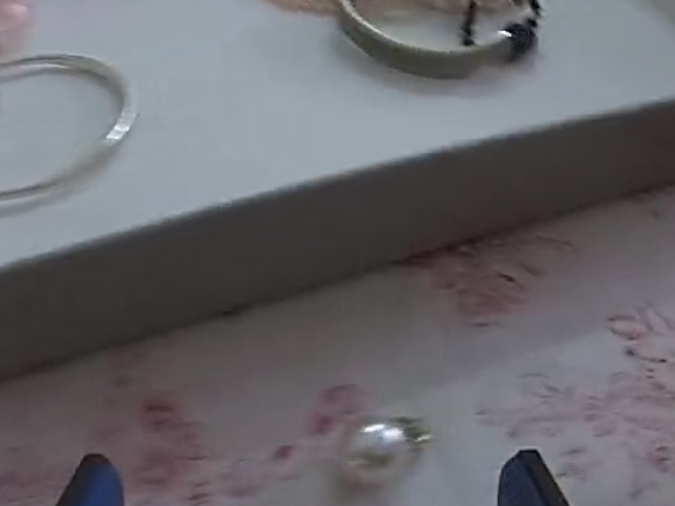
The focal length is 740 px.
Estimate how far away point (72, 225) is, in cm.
17.9
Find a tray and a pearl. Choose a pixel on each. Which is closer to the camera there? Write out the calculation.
Tray: at (279, 163), depth ≈ 19.3 cm
Pearl: at (378, 449), depth ≈ 13.4 cm
Comparison: 13.4 < 19.3
Closer: pearl
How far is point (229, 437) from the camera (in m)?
0.14
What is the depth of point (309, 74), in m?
0.22
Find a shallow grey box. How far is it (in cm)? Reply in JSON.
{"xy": [99, 292], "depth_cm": 13.9}
